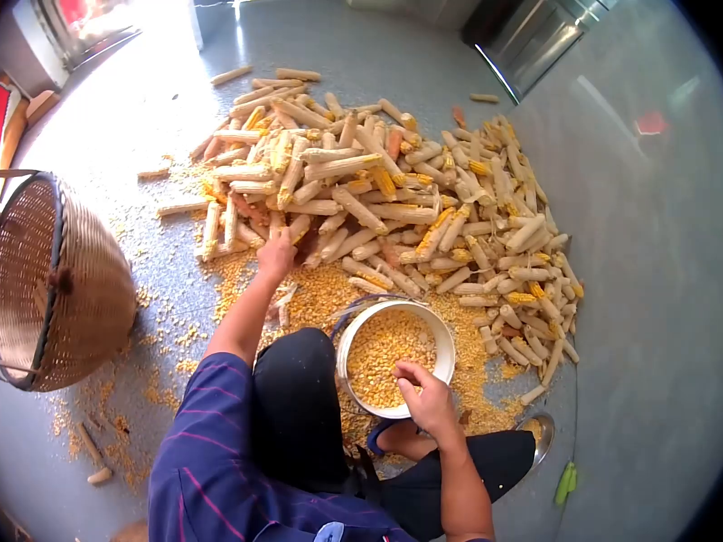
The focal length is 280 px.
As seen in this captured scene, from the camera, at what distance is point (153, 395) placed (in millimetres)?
608

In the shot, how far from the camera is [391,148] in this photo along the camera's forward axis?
71.8 cm

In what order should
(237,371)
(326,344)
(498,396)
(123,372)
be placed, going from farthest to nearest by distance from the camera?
(498,396) > (123,372) > (326,344) > (237,371)

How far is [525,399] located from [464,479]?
2.524 ft

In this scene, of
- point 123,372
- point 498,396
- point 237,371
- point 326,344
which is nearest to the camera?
point 237,371

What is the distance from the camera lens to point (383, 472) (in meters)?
0.716

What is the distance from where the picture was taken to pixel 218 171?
69.4 centimetres

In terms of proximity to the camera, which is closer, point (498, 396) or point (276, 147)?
point (276, 147)

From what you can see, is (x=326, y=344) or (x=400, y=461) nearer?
(x=326, y=344)

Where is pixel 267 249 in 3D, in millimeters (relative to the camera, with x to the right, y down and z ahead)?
(-216, -51, 617)

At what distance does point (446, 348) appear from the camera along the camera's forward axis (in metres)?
0.605

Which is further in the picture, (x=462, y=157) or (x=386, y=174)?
(x=462, y=157)

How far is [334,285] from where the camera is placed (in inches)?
31.25

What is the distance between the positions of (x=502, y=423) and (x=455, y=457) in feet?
2.361

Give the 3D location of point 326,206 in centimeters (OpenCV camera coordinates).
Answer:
(-9.0, -16.6, 69.8)

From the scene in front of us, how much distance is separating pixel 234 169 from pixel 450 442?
2.605 ft

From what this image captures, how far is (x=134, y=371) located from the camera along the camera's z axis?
60.5cm

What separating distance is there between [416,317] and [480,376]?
0.441 m

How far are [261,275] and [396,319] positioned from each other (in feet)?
1.025

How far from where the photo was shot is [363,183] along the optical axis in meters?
0.708

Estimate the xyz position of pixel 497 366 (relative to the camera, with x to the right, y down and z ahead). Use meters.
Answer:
(0.494, 0.342, 0.878)

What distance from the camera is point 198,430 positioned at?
19.4 cm

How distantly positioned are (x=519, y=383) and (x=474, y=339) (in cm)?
32.4
